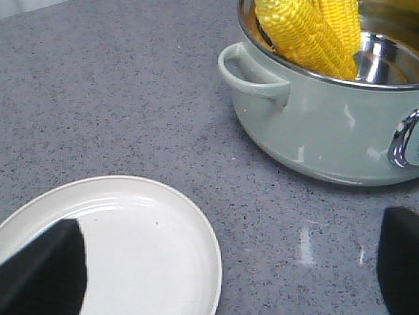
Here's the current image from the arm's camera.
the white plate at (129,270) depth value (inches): 15.7
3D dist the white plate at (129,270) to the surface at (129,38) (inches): 14.2
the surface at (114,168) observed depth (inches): 19.1
